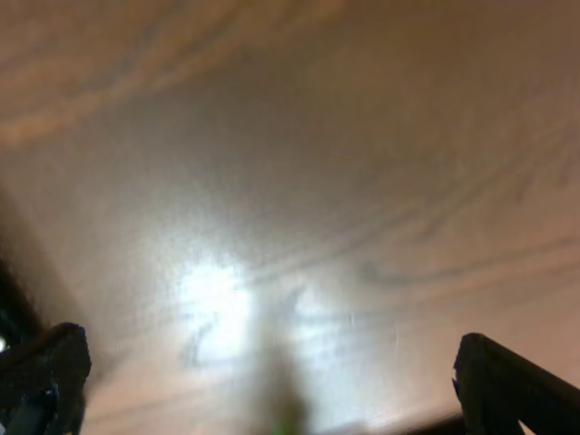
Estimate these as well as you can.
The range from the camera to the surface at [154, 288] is 306 millimeters.
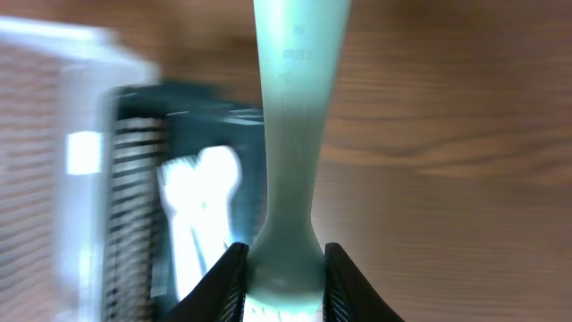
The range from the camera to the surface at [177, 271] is 322 millimeters.
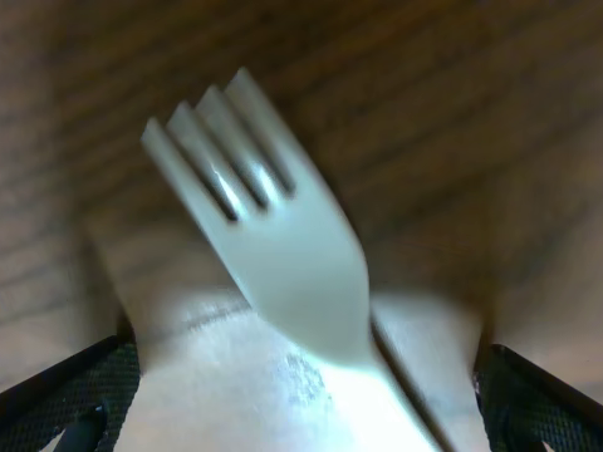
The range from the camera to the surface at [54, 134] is 78 millimeters.
